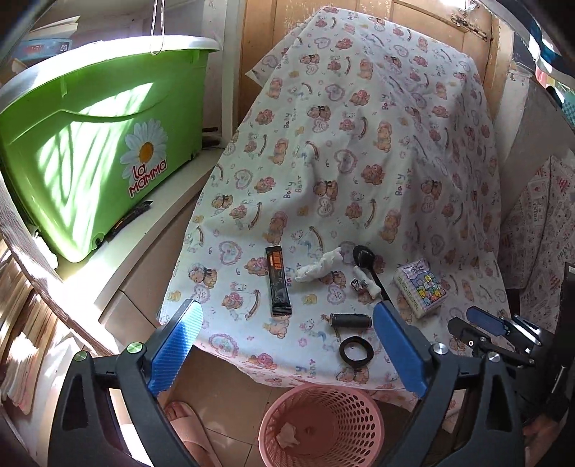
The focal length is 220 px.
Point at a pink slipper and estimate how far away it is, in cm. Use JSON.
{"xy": [182, 412], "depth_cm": 39.9}
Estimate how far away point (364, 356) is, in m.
0.212
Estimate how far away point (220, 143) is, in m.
0.493
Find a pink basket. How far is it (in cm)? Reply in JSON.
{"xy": [338, 424], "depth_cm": 42.7}
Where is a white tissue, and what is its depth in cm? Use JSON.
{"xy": [320, 268], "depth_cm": 26.8}
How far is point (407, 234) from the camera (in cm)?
28.8
